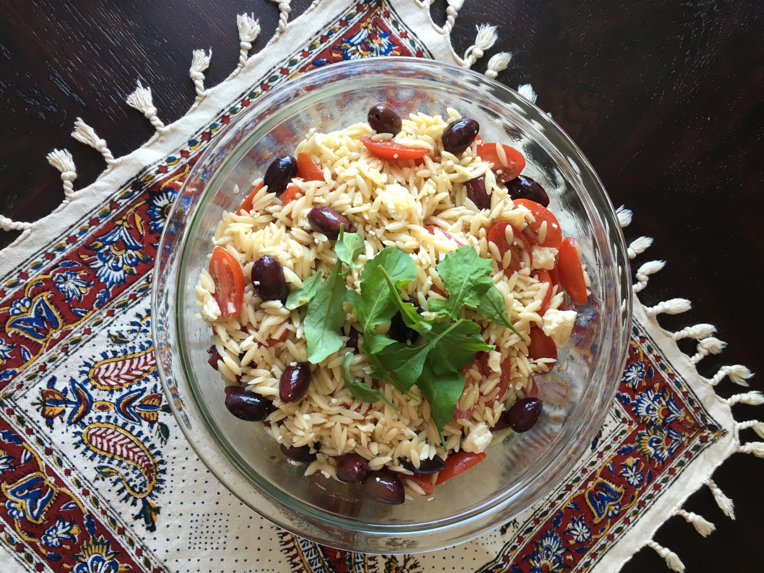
Is the camera closer to the knotted tassel located at column 246, row 37 than to the cooked orzo salad?
(A) No (B) Yes
(A) No
Check if the glass bowl is closer to camera than the green leafy garnish located at column 325, row 317.
(A) No (B) Yes
(A) No
If I'm looking through this camera, how far away is the halved cherry tomato located at column 227, row 282?
(A) 54.2 centimeters (B) 36.9 centimeters (C) 25.1 centimeters (D) 79.7 centimeters
(B) 36.9 centimeters
Is distance camera to the kalamata olive located at column 247, row 404 smaller than 20 centimeters?
(A) Yes (B) No
(B) No
Let me know the depth of point column 381, row 184.
(A) 37.3 centimeters (B) 61.1 centimeters
(A) 37.3 centimeters
Need depth of point column 528, row 407 from the camera.
(A) 37.5 centimeters (B) 62.5 centimeters (C) 104.4 centimeters
(A) 37.5 centimeters
Where along the depth axis is point column 263, row 463, counting from the camera?
(A) 20.3 centimeters (B) 40.3 centimeters
(B) 40.3 centimeters
the depth at point column 39, row 152?
(A) 45.0 centimeters (B) 76.5 centimeters
(A) 45.0 centimeters
